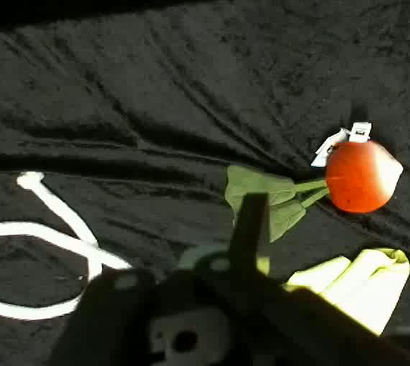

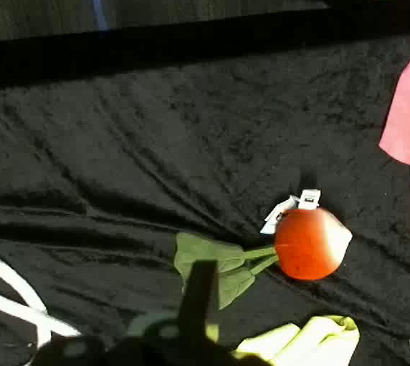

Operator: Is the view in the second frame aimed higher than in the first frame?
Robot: Yes.
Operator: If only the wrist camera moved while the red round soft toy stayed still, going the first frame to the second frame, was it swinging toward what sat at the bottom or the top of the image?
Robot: The top.
